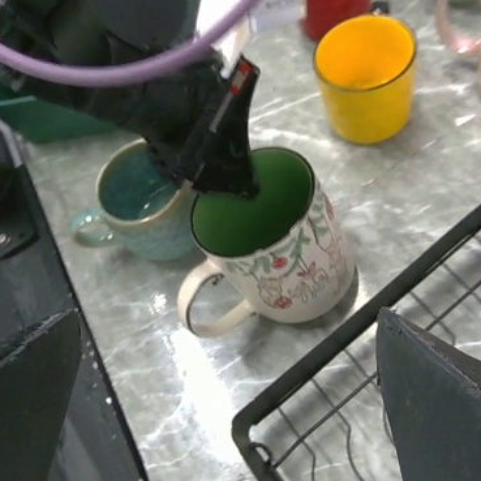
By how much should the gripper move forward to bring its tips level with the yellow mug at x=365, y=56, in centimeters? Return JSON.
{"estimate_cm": 38.0}
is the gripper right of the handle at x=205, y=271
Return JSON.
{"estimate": true}
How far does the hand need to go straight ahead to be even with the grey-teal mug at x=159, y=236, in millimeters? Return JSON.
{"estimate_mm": 227}
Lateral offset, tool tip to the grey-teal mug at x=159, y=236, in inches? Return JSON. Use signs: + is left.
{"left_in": 2.8}
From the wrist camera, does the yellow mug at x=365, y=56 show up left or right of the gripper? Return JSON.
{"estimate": "right"}
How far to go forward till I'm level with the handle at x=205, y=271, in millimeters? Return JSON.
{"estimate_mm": 159}
